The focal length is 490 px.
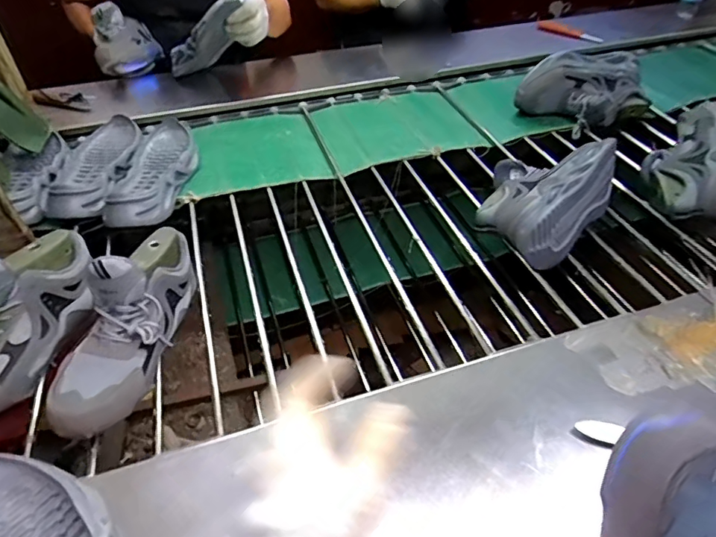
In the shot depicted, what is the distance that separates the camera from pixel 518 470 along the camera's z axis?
20.23 inches

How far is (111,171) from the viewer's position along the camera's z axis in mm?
930

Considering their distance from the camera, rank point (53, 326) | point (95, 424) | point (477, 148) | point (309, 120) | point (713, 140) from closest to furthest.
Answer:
1. point (95, 424)
2. point (53, 326)
3. point (713, 140)
4. point (477, 148)
5. point (309, 120)

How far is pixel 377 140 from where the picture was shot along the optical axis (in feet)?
3.473

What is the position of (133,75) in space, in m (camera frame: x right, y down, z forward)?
(-0.553, -0.476, 1.219)

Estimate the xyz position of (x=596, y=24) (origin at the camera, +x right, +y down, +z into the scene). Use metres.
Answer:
(0.767, -0.786, 1.591)

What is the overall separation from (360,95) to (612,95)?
1.854 feet

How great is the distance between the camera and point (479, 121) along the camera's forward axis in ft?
3.622

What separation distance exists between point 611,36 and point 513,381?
4.528 ft

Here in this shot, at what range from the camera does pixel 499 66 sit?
136.5 cm

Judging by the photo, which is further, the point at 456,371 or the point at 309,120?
the point at 309,120

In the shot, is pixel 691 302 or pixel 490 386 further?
pixel 691 302

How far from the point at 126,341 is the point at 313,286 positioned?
0.611 m

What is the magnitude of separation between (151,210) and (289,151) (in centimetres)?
32.1

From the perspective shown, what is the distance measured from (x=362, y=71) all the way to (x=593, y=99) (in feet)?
2.546

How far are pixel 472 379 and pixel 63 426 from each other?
0.455 metres

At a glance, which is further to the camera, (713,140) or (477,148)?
(477,148)

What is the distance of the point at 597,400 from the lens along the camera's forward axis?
1.821 ft

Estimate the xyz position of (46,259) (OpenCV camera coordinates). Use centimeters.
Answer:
(-40.1, -1.2, 63.7)

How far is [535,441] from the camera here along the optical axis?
52.7 cm

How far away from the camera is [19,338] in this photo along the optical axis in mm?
603

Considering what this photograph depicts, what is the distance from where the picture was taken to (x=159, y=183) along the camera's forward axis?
2.907ft

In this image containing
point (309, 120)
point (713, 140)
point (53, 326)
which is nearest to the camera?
point (53, 326)
